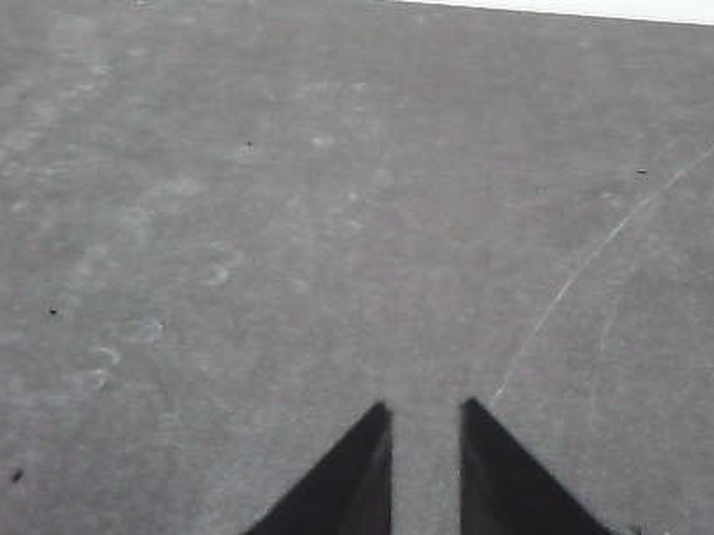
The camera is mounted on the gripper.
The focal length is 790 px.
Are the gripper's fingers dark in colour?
Yes, they are dark.
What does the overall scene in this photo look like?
A worn grey surface fills almost the whole view, with pale marks and a few small dark specks on it. Two dark, pointed gripper fingers reach in from the bottom, and a strip of bright white shows along the top edge.
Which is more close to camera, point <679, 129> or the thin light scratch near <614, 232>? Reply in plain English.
The thin light scratch near <614, 232> is closest.
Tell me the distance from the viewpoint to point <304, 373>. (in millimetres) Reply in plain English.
307 millimetres, roughly.
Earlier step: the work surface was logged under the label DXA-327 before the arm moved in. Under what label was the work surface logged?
DXA-327
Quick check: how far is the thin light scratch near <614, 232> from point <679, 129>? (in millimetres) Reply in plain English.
Just about 149 millimetres.
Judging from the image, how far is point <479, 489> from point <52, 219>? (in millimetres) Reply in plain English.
331 millimetres or so.
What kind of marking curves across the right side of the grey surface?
A thin, pale scratch-like line
